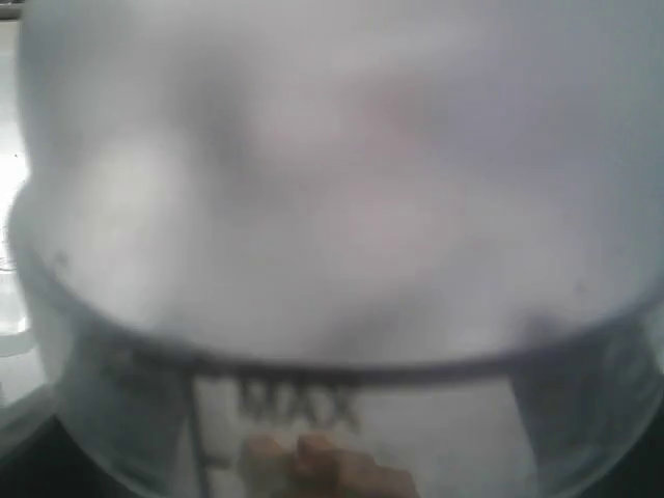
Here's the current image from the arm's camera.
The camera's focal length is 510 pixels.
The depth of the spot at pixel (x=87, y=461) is 8 cm.
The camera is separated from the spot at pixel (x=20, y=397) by 22 cm.
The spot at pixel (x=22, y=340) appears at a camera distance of 25 cm.
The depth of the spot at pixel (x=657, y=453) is 7 cm.
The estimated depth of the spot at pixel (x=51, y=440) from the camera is 7 cm.
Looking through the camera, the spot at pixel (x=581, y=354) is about 9 cm away.
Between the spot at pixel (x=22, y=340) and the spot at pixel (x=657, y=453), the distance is 27 cm.
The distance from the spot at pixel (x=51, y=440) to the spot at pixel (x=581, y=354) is 8 cm.
